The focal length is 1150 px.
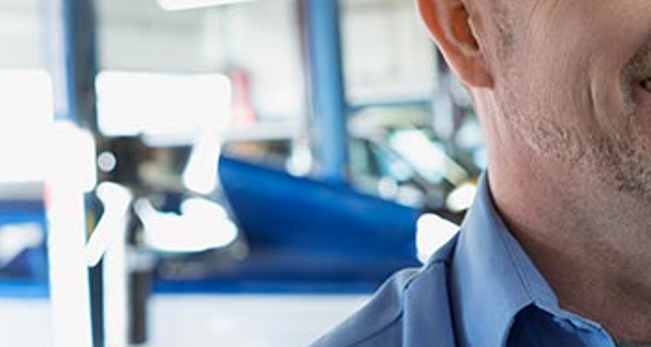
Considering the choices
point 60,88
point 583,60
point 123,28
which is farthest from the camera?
point 123,28

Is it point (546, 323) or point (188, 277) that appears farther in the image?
point (188, 277)

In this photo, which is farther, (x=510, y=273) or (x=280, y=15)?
(x=280, y=15)

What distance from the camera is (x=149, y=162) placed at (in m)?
4.72

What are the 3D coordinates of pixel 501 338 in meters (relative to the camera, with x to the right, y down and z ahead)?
(0.20, 0.18, 1.29)

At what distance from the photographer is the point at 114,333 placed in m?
4.41

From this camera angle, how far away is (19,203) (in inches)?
213

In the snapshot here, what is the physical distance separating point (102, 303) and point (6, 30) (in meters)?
10.9

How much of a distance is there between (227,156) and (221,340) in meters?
0.86

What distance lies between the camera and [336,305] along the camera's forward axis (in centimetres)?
444

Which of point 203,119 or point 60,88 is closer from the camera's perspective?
point 60,88

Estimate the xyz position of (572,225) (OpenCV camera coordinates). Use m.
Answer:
(0.30, 0.06, 1.40)

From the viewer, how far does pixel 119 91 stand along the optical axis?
16.5 m

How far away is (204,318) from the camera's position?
468 cm

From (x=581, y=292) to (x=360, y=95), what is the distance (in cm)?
1440

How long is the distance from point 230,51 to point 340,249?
14133mm

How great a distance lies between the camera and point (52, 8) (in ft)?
15.3

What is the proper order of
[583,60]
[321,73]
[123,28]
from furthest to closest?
[123,28]
[321,73]
[583,60]

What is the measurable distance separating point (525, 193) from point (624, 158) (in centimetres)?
19

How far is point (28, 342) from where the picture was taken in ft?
17.1

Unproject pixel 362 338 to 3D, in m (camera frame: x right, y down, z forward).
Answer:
(0.04, 0.19, 1.37)

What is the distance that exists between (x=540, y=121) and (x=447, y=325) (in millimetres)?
267

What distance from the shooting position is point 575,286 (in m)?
1.43
